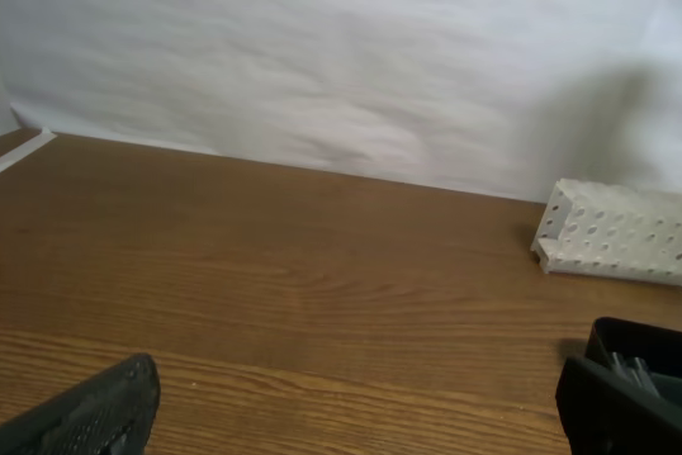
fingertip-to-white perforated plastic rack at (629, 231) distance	0.450 metres.
